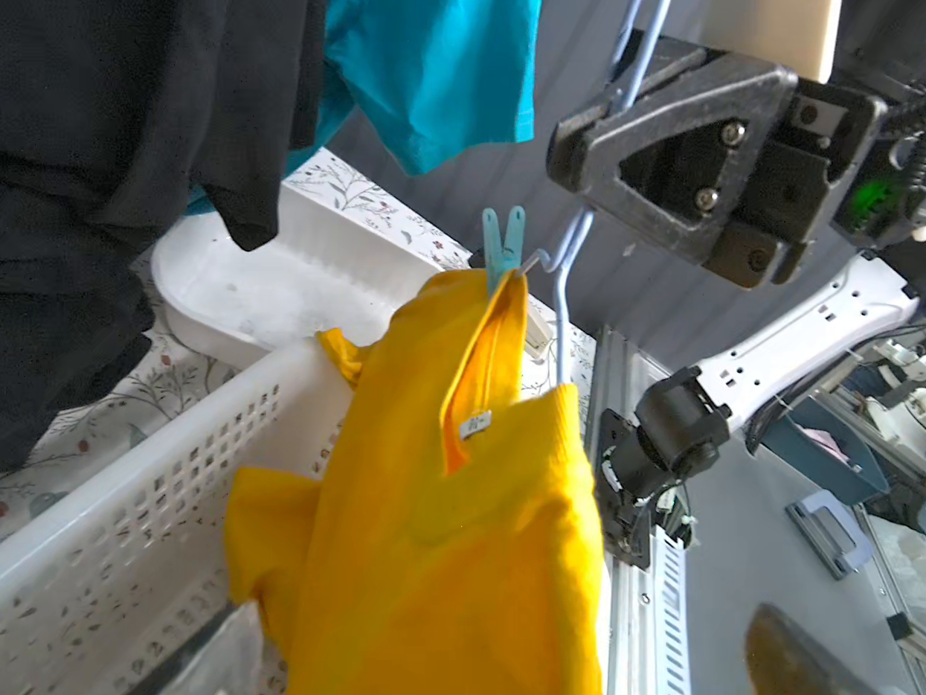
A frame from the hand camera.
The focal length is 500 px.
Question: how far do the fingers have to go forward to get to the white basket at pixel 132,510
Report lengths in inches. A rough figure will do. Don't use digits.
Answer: five inches

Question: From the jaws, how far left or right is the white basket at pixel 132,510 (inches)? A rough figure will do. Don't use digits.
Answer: left by seven inches

